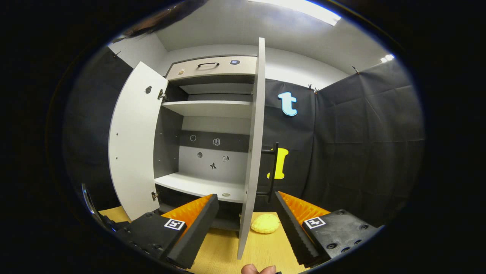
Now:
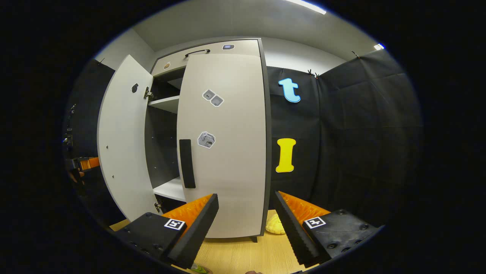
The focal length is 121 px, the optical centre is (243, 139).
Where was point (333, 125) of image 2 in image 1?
[325, 138]
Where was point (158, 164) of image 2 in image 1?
[162, 158]
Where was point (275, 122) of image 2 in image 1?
[270, 132]
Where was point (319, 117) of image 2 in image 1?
[313, 130]
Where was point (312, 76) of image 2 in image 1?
[311, 91]
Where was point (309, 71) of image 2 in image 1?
[309, 86]
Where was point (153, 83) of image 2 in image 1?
[168, 87]
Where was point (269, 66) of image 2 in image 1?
[271, 79]
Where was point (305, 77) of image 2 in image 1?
[304, 92]
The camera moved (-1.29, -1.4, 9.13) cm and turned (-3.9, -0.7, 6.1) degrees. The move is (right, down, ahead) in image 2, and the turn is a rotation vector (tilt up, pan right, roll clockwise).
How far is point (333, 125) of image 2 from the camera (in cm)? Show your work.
Match in image 1: (325, 138)
Lens distortion: too large to triangulate
Depth ≈ 80.8 cm
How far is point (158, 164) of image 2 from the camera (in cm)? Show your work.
Match in image 1: (162, 158)
Lens distortion: too large to triangulate
Depth ≈ 48.4 cm
